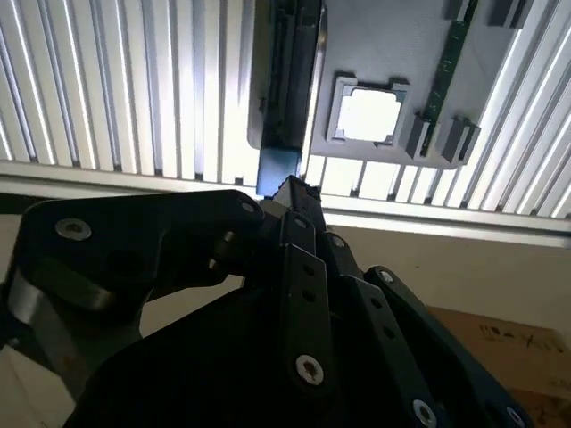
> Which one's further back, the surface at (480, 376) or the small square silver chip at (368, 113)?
The small square silver chip at (368, 113)
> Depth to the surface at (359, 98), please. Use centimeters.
29.1 centimeters
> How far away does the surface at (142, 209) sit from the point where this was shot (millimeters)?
89 millimeters
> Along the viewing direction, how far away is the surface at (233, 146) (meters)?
0.336 meters
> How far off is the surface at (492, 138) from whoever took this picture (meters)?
0.332 meters
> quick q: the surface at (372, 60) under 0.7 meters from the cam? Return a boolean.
True
